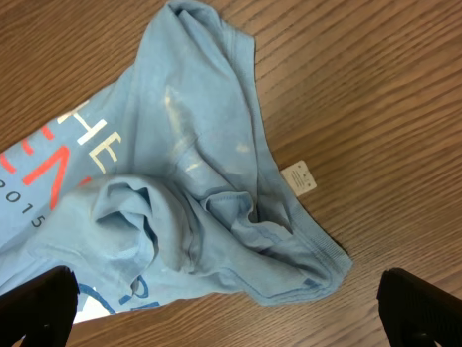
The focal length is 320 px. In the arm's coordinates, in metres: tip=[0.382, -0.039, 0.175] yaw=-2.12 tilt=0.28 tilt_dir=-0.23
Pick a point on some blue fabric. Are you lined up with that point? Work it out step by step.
Blue fabric: at (184, 225)
Spot straight below the gripper: (246, 175)
Error right in the image ≈ -0.043 m
Error up in the image ≈ -0.032 m
Image right, in the arm's axes = (cos(yaw), sin(yaw)) = (cos(-2.12), sin(-2.12)) = (-0.522, -0.853)
Image up, in the arm's axes = (-sin(yaw), cos(yaw)) = (0.853, -0.522)
Move = error right × image right + error up × image up = -0.043 × (-0.522, -0.853) + (-0.032) × (0.853, -0.522) = (-0.005, 0.053) m
Goal = tip + move = (0.382, -0.039) + (-0.005, 0.053) = (0.377, 0.014) m
Length of the move = √((-0.005)² + 0.053²) = 0.053 m
Lined up (within 0.02 m)? 0.053 ≥ 0.02, so no
